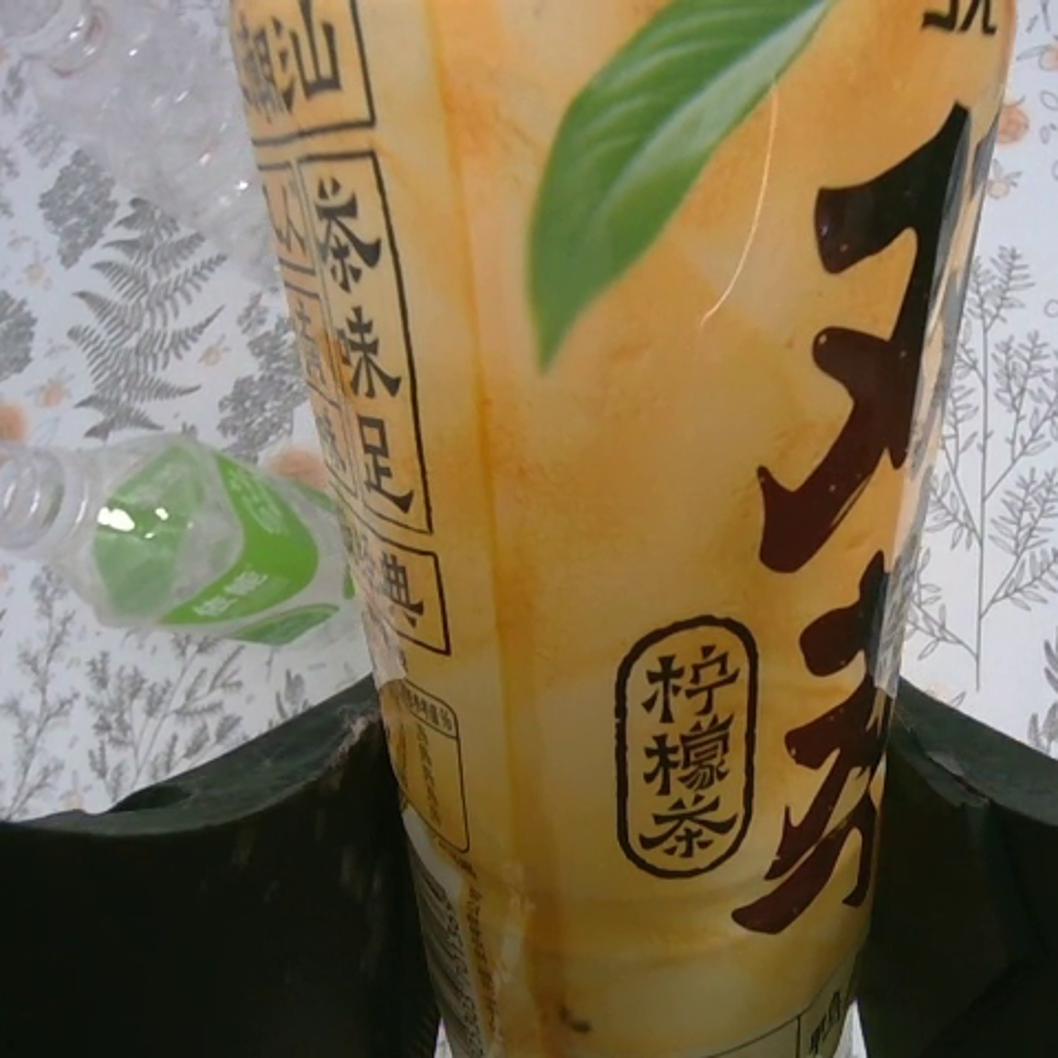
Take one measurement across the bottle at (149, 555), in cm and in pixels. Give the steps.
Real size ≈ 6.2 cm
Edge pixels: (141, 626), (165, 436)
Size in the image = √((165 − 141)² + (626 − 436)²) = 192 px
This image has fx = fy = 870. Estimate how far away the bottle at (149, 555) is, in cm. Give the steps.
Distance from the camera = focal length × real size ÷ size in the image = 870 × 6.2 ÷ 192 = 28.1 cm
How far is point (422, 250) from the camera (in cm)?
6.2
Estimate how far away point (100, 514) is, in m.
0.249
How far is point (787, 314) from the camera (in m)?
0.065
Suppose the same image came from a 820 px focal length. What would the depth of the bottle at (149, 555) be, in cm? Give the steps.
Distance from the camera = focal length × real size ÷ size in the image = 820 × 6.2 ÷ 192 = 26.5 cm
